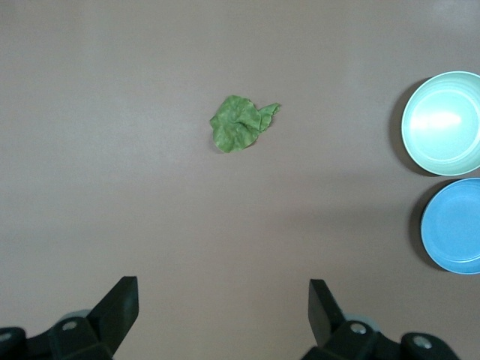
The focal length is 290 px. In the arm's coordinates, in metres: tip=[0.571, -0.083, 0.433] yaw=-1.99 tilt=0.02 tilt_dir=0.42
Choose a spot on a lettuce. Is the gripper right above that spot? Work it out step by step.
Lettuce: at (241, 124)
Going straight down, the gripper lands at: (241, 198)
Error right in the picture: about 0.004 m
Error up in the picture: about 0.148 m
Picture right, in the arm's axes = (cos(yaw), sin(yaw)) = (cos(-1.99), sin(-1.99)) = (-0.407, -0.913)
Picture up, in the arm's axes = (-sin(yaw), cos(yaw)) = (0.913, -0.407)
Move = error right * picture right + error up * picture up = 0.004 * (-0.407, -0.913) + 0.148 * (0.913, -0.407) = (0.133, -0.064) m
New position = tip + move = (0.571, -0.083) + (0.133, -0.064) = (0.704, -0.147) m
Length of the move = sqrt(0.133^2 + (-0.064)^2) = 0.148 m
Lined up (within 0.02 m)? 0.148 >= 0.02, so no
